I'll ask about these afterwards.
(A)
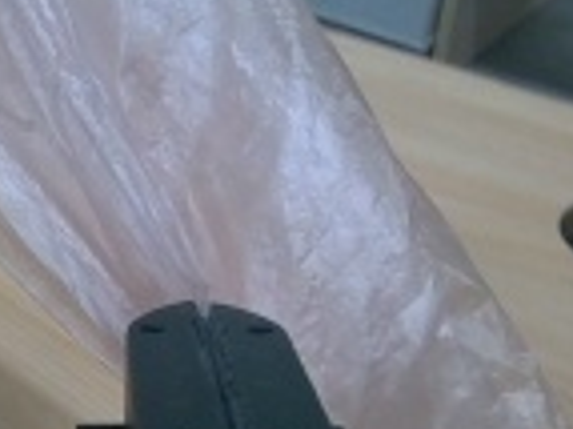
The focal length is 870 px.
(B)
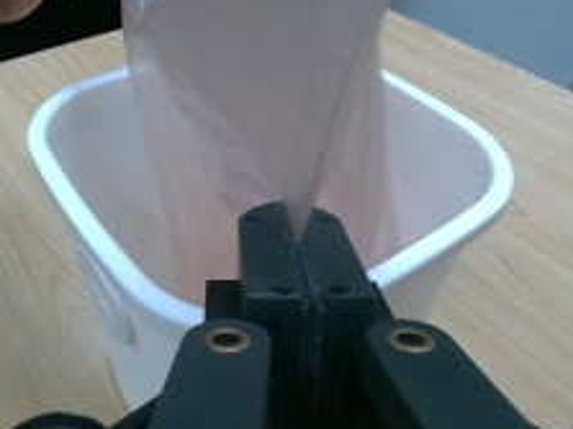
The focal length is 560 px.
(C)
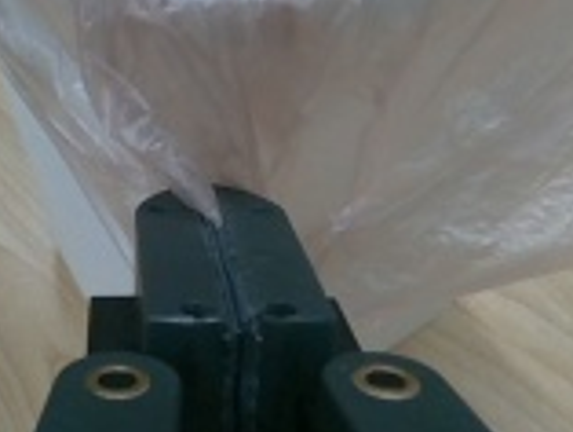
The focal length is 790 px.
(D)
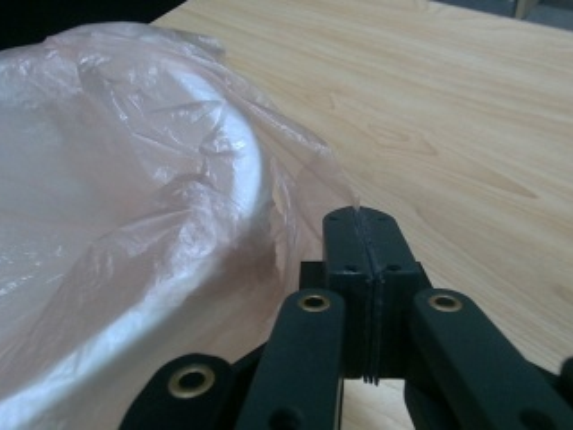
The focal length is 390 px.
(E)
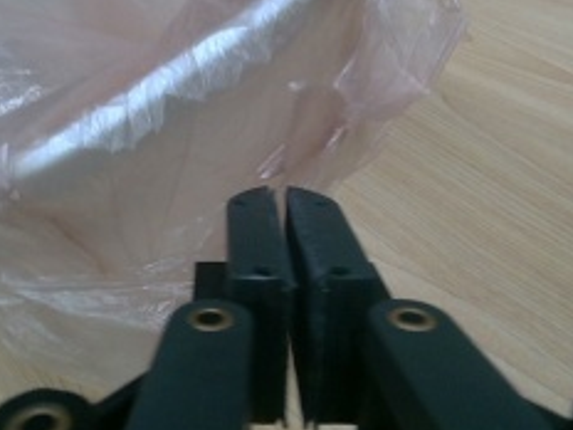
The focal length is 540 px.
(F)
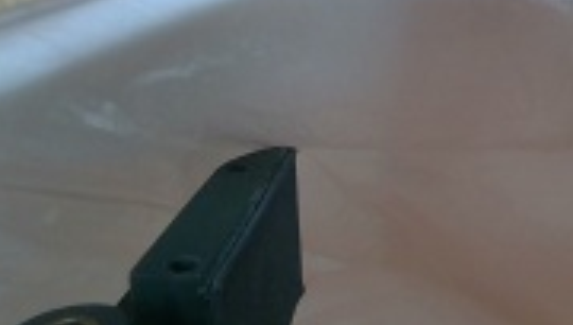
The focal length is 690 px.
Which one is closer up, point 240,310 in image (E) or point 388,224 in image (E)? point 240,310 in image (E)
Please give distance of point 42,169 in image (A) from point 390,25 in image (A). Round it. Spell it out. one hundred fifty-six centimetres
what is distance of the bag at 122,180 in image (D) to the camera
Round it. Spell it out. eighteen centimetres
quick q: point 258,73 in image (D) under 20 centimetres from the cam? nope
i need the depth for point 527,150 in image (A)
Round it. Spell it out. forty-one centimetres
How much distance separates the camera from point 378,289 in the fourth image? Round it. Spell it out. eight centimetres
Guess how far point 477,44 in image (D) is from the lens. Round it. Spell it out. thirty-four centimetres
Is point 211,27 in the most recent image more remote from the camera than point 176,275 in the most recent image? yep
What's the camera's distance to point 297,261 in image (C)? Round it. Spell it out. nine centimetres
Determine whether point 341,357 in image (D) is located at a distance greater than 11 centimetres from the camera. nope
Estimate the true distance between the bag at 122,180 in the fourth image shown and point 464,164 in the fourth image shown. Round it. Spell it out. twenty-two centimetres
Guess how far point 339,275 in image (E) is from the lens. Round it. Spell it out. eight centimetres
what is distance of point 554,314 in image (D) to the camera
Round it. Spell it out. nineteen centimetres
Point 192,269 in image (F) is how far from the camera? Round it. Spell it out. eight centimetres
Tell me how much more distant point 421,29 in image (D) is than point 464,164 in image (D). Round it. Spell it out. eleven centimetres
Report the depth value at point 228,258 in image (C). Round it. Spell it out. nine centimetres
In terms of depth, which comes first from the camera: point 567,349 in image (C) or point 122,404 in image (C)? point 122,404 in image (C)
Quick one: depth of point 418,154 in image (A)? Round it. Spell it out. forty centimetres
